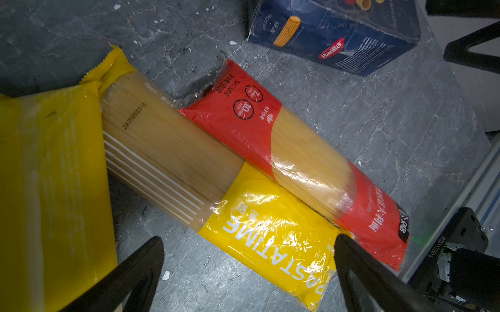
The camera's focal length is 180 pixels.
Would the wide Barilla box @ (351,35) mostly fit inside a crop of the image's left half? Answer in JSON.
Answer: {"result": "no"}
If someone looks at this photo as it is, which side, right or left, should they search for the wide Barilla box @ (351,35)? Answer in JSON.
Answer: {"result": "right"}
